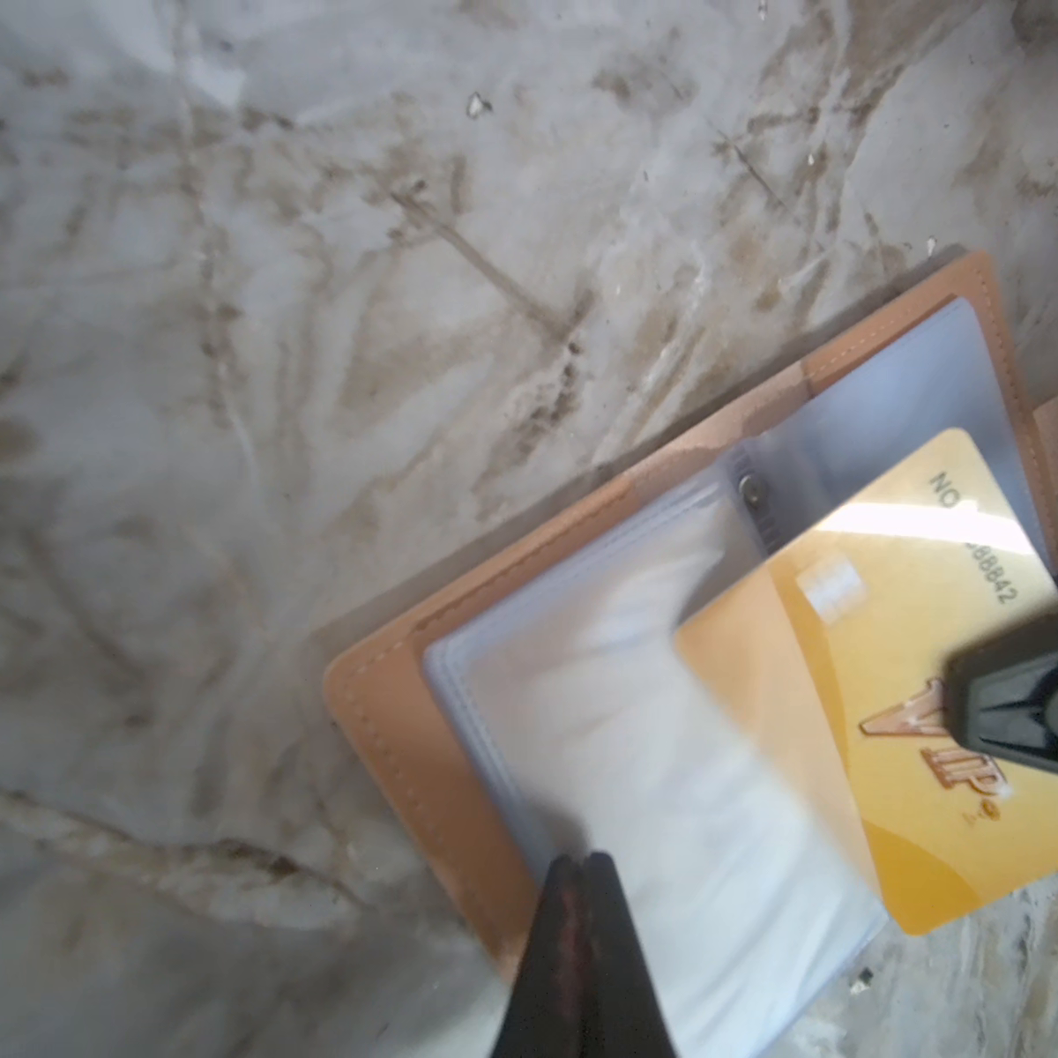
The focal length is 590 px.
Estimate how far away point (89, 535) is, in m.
0.08
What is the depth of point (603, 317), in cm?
10.3
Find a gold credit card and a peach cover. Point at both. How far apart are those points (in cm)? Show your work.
Gold credit card: pixel (919, 641), depth ≈ 10.3 cm
Peach cover: pixel (385, 733), depth ≈ 9.0 cm
Gap across the image ≈ 8.9 cm
Depth gap = 10.3 − 9.0 = 1.3 cm
Distance = √(gap across the image² + depth gap²) = √(8.9² + 1.3²) = 9.0 cm
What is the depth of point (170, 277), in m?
0.08
